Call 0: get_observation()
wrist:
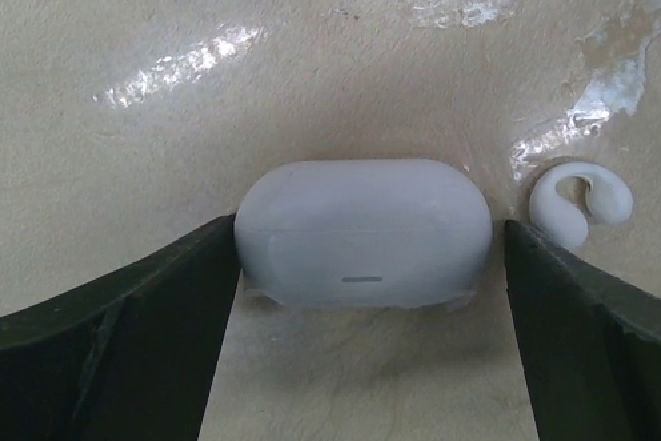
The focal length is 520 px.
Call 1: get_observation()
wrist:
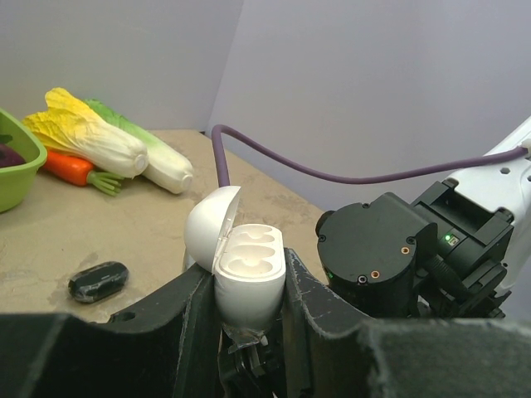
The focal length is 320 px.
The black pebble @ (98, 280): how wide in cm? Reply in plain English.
Width-wise, the black pebble @ (98, 280) comes in at 3.7 centimeters.
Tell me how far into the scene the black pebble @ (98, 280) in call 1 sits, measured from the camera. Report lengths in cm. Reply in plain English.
The estimated depth of the black pebble @ (98, 280) in call 1 from the camera is 35.9 centimeters.
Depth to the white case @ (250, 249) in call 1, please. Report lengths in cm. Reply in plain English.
The scene depth at the white case @ (250, 249) in call 1 is 11.7 centimeters.
